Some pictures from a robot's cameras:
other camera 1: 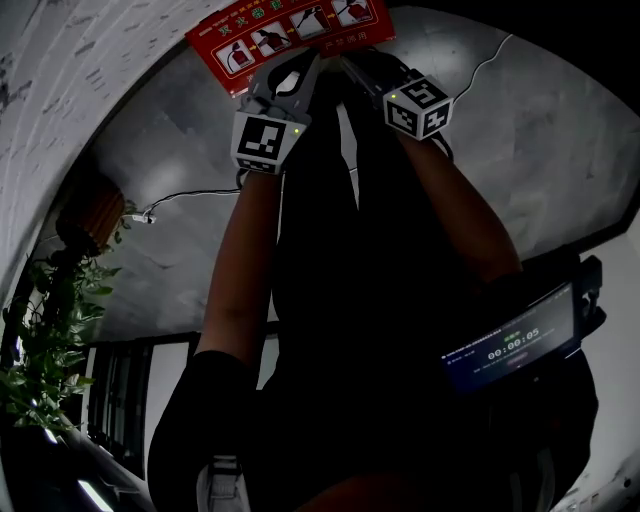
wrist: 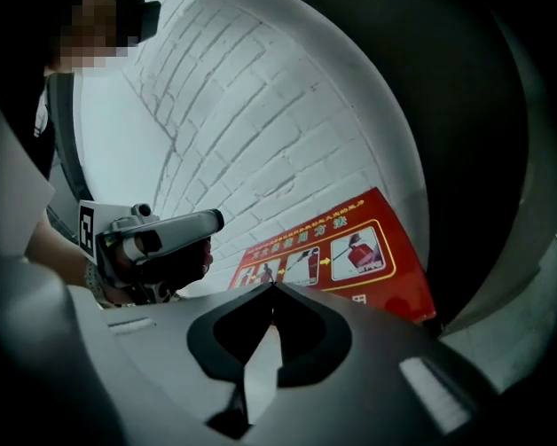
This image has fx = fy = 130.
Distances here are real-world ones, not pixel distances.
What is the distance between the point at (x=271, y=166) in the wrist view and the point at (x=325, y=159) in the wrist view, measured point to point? 12.0 centimeters
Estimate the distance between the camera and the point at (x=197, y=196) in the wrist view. 41.5 centimeters
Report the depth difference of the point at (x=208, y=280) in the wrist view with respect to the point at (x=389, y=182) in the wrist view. 65.8 centimeters
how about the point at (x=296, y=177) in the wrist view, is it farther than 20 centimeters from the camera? yes
